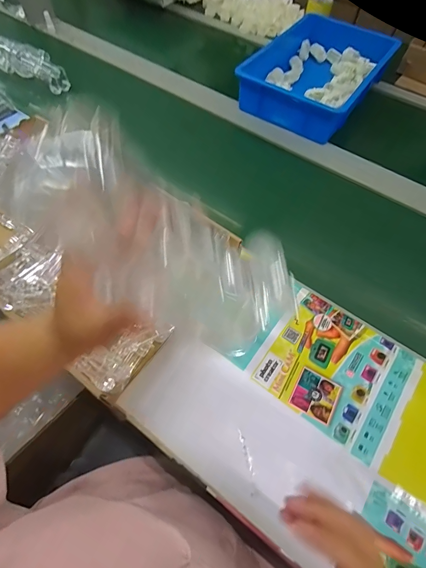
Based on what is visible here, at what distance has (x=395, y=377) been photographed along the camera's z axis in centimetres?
47.4

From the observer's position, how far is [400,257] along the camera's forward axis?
80.6 cm

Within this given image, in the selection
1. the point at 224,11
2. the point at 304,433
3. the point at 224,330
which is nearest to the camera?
the point at 304,433

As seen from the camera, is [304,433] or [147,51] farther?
[147,51]

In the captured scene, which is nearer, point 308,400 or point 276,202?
point 308,400

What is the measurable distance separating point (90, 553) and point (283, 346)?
33.9 centimetres

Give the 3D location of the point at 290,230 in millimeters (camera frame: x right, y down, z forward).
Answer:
(239, -164, 979)

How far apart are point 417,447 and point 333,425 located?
0.371ft

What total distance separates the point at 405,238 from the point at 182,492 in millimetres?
749

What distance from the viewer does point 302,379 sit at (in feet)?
1.546

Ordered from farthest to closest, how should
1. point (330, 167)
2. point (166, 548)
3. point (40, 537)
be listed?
point (330, 167), point (166, 548), point (40, 537)

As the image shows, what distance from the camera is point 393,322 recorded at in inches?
31.90

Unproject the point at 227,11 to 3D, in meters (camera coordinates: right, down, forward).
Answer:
(0.051, -0.924, 1.078)

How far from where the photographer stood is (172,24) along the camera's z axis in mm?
1208

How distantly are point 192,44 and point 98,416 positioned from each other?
1353 millimetres

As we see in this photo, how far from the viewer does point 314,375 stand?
47.4 centimetres

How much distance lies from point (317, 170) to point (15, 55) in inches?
33.69

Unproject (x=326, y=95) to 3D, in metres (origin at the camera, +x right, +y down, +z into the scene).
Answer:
(0.289, -0.477, 0.807)

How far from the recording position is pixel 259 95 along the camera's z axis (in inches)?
29.43

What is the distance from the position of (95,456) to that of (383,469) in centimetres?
44.1

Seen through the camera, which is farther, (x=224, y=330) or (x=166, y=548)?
(x=224, y=330)

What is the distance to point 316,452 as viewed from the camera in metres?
0.426

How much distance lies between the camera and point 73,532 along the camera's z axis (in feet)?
0.821
